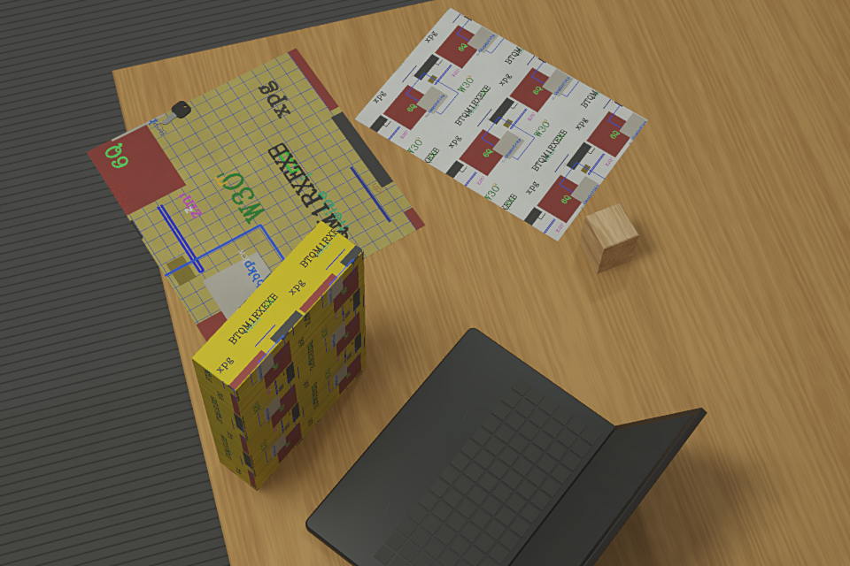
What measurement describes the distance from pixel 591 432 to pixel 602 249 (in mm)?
211

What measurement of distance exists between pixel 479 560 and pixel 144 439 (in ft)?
2.896

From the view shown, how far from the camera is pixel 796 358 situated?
1.731m

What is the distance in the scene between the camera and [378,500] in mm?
1628

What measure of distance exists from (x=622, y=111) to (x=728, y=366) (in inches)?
14.16

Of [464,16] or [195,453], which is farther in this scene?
[195,453]

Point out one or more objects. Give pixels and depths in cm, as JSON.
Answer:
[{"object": "laptop", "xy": [495, 471], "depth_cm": 164.6}]

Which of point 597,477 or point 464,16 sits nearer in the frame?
point 597,477

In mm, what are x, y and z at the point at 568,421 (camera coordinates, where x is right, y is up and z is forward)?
(160, -154, 1676)

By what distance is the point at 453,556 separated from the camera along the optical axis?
1.601 meters

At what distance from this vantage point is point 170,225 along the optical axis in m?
1.789

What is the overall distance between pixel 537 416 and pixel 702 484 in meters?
0.195

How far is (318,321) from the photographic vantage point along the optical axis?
4.840 feet

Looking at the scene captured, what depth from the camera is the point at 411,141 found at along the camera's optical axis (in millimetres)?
1852

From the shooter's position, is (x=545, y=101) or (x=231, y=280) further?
(x=545, y=101)

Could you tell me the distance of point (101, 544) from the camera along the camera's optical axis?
7.396ft

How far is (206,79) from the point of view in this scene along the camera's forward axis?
1.886 meters

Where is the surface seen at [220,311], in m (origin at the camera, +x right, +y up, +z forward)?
(-0.236, -0.033, 1.739)
